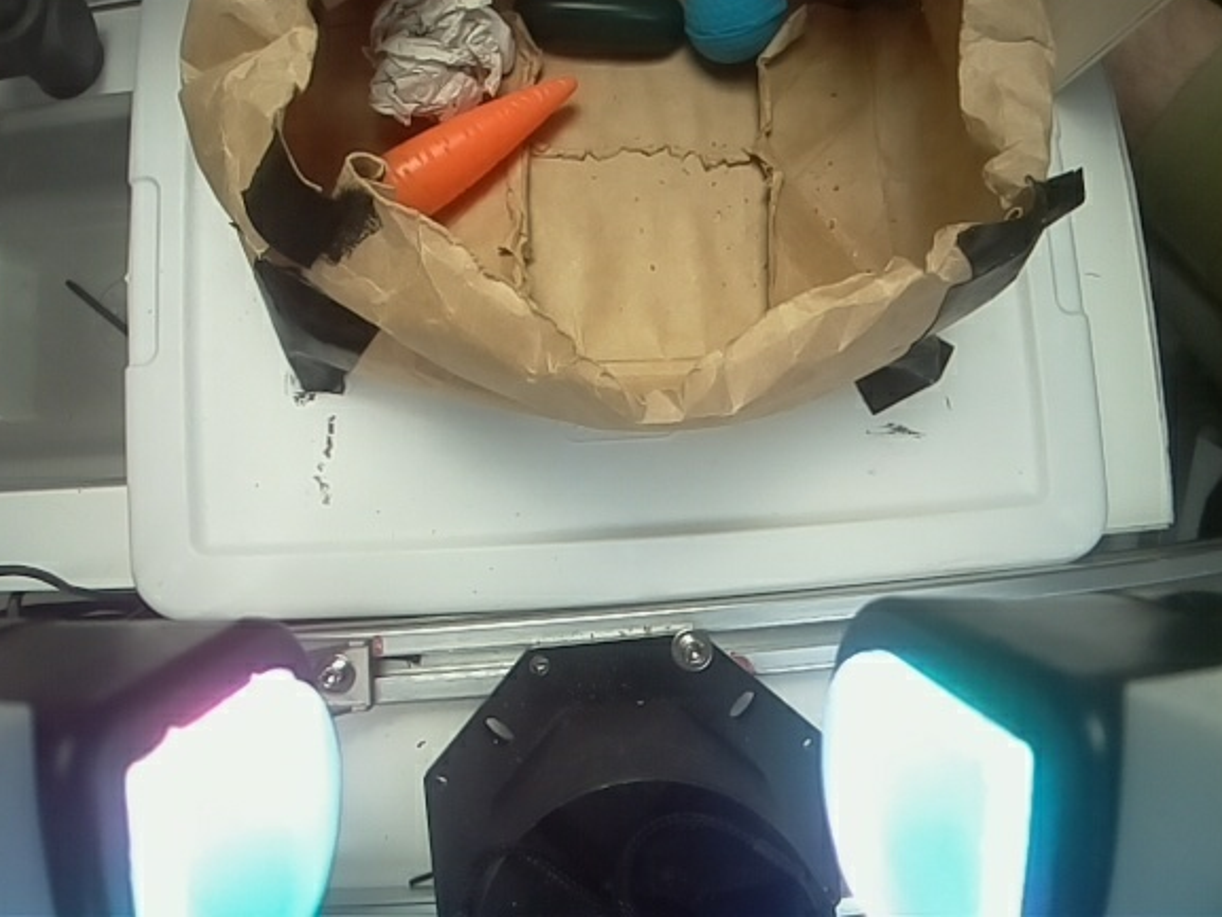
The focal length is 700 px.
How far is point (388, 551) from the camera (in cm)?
28.2
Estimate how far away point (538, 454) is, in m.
0.284
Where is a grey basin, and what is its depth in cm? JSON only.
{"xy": [13, 365], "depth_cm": 30.4}
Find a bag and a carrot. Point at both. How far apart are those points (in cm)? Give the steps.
Bag: pixel (708, 248), depth ≈ 29.0 cm
Carrot: pixel (437, 166), depth ≈ 27.3 cm
Offset across the image ≈ 11.4 cm
Depth offset = 29.0 − 27.3 = 1.7 cm
Total distance = √(offset across the image² + depth offset²) = √(11.4² + 1.7²) = 11.5 cm
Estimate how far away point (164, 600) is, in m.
0.281
